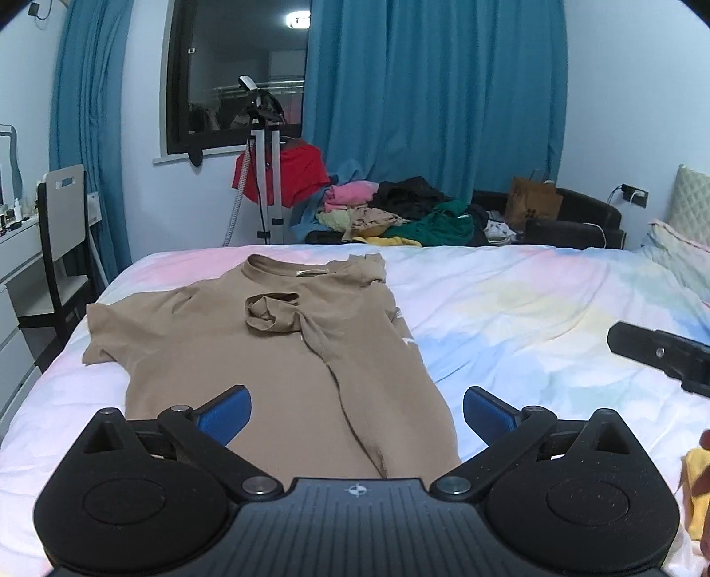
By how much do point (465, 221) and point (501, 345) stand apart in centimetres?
91.5

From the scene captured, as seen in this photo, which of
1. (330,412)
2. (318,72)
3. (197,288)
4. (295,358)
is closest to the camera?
(330,412)

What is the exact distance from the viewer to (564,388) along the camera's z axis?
37.0cm

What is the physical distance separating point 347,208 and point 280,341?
1132 millimetres

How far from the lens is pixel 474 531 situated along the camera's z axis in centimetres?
4.7

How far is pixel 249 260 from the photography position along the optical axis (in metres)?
0.57

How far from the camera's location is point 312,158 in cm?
126.4

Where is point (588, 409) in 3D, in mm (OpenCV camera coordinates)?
(298, 126, 333)

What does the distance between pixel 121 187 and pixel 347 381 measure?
71.50 inches

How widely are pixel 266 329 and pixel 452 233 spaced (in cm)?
105.1

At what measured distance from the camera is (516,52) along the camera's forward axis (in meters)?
1.30

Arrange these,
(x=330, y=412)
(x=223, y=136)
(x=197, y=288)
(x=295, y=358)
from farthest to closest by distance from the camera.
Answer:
(x=223, y=136) → (x=197, y=288) → (x=295, y=358) → (x=330, y=412)

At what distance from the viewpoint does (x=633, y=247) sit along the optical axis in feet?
4.08

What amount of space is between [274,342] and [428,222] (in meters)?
1.11

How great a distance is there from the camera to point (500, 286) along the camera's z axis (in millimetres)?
614

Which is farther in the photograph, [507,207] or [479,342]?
[507,207]

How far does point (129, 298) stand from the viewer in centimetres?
45.2

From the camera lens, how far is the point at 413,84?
140.4cm

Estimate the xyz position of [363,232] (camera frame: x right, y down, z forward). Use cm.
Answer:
(2.9, -31.4, 130.4)

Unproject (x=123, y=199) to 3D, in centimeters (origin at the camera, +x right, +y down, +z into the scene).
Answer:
(-130.7, -62.7, 144.2)

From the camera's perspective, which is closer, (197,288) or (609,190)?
(197,288)

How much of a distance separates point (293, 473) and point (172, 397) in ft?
0.53

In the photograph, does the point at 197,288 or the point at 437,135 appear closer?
the point at 197,288
